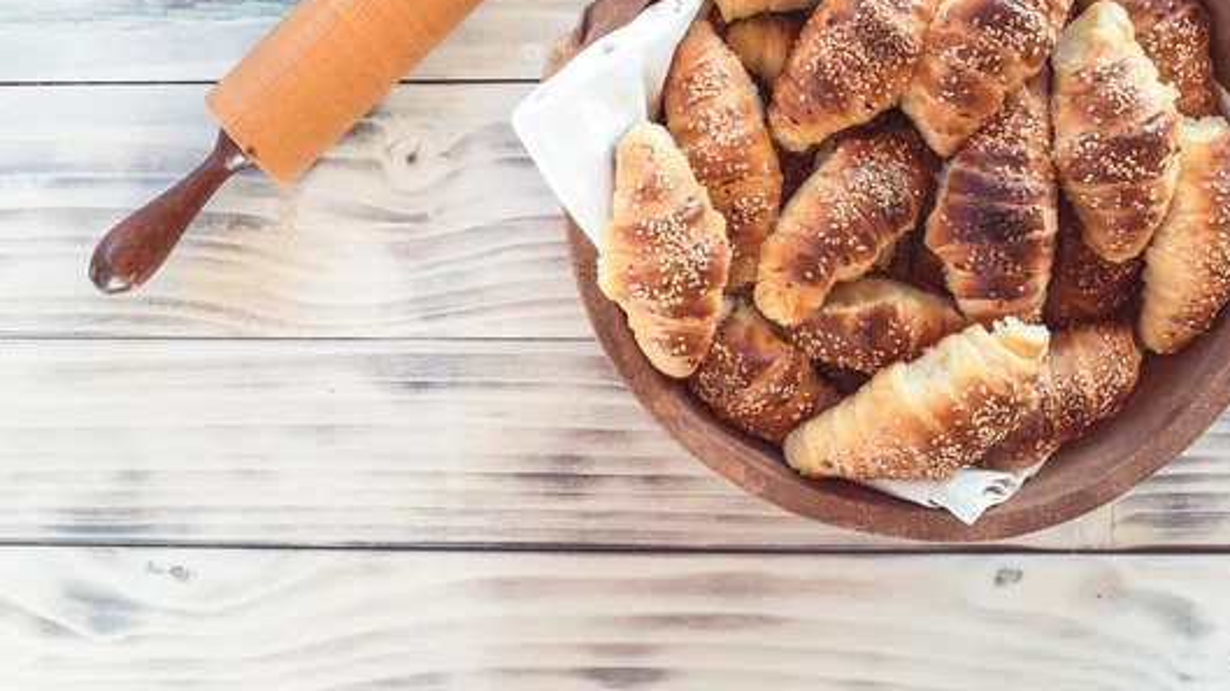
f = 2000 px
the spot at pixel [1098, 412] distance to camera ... 1.000 metres
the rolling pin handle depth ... 1.091 metres
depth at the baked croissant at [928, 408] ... 0.952 metres
